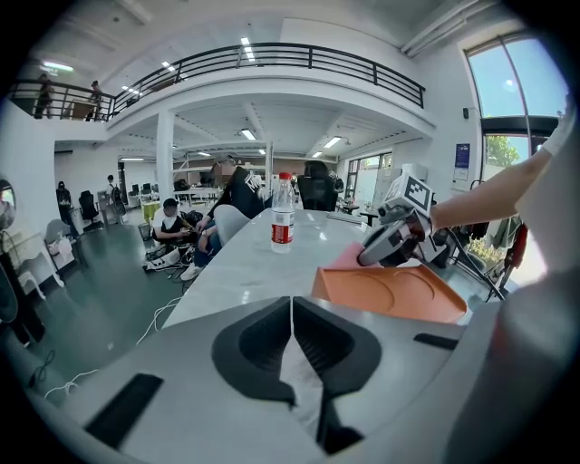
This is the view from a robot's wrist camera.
Camera-to-point at (168,279) range? Measure in cm. No need to be exact.
109 cm
Which is the far one, the point at (354,116) or the point at (350,296)?
the point at (354,116)
If I'm looking through this camera, how far away is the point at (249,156)? Measure in cm. No need to be exact.
458 cm
Judging by depth only, is the point at (217,161) nearer to the viewer than the point at (372,166)? Reply YES or NO.
YES
How far from the camera would you say the point at (231,280) is? Measure in cm. No need to be exact.
27 cm
Estimate the true distance between the point at (168,279) and the point at (372,166). Measure in cm. No need to be exact.
538 cm
